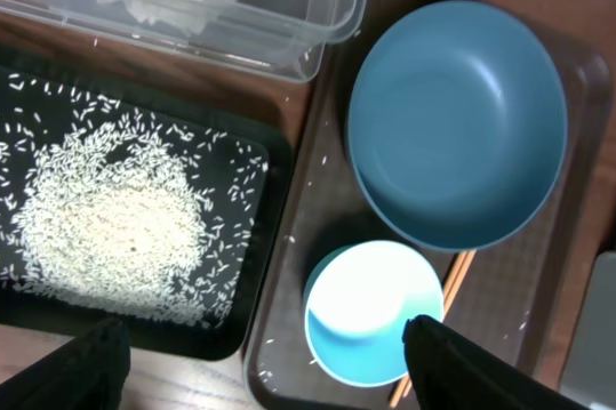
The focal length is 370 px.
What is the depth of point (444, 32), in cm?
33.0
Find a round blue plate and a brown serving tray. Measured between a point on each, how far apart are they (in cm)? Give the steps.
Round blue plate: at (458, 111), depth ≈ 35.0 cm
Brown serving tray: at (498, 314), depth ≈ 37.5 cm
Offset across the image ≈ 20.8 cm
Depth offset = 37.5 - 35.0 = 2.5 cm
Straight-line distance = √(offset across the image² + depth offset²) = √(20.8² + 2.5²) = 20.9 cm
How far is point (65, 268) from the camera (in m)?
0.295
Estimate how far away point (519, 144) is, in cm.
34.4
